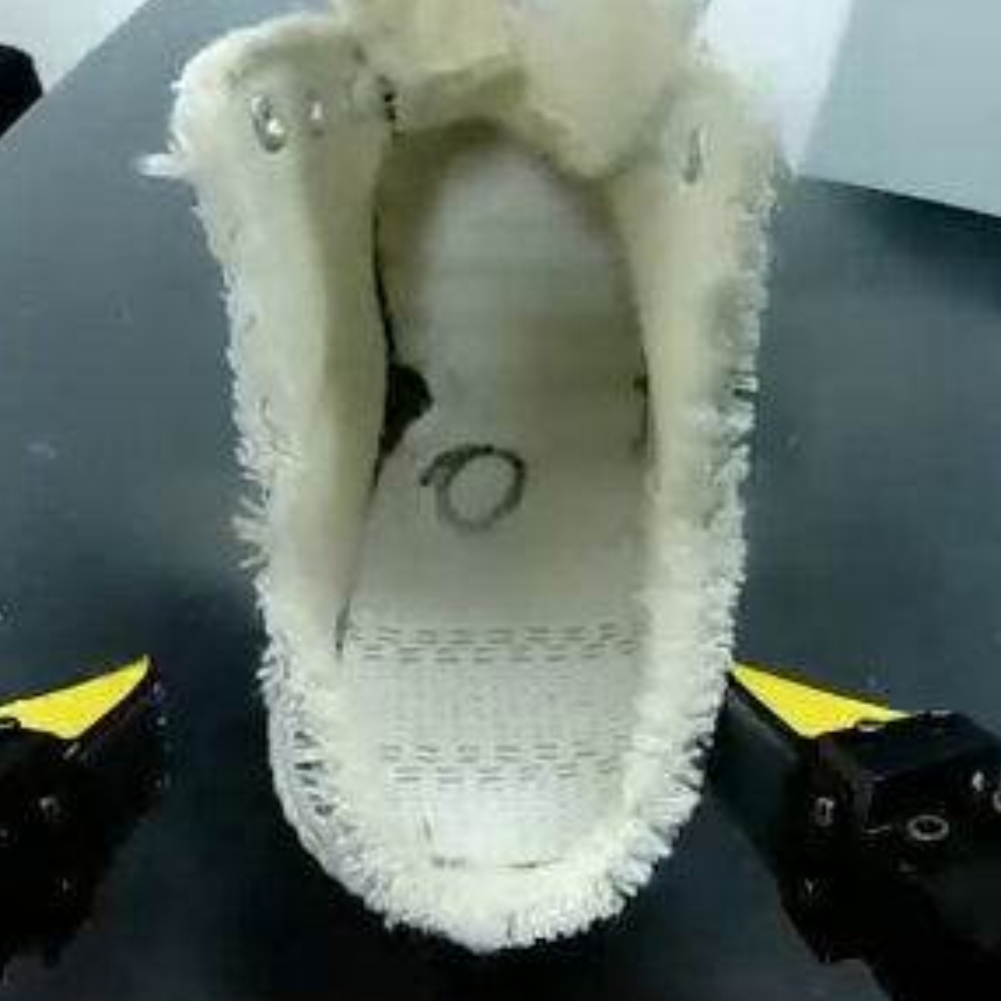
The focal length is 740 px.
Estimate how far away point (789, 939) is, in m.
0.11
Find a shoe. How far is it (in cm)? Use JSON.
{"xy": [474, 432], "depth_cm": 17.3}
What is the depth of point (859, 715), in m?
0.08
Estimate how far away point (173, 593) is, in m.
0.15
